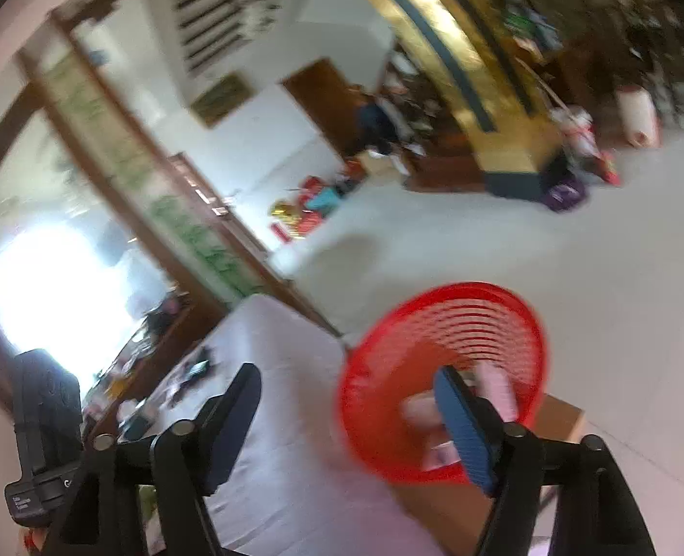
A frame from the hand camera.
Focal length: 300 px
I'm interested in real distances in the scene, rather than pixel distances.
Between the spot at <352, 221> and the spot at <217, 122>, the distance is 9.0 feet.
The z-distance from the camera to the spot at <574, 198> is 4.1 feet.
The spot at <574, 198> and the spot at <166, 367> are 7.2 feet apart.
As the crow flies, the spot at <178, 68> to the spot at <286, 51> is 6.7 feet.
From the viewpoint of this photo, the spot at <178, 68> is 8.4 feet away.
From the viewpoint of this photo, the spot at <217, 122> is 12.6 feet away.
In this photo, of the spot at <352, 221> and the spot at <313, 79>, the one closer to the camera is the spot at <352, 221>.
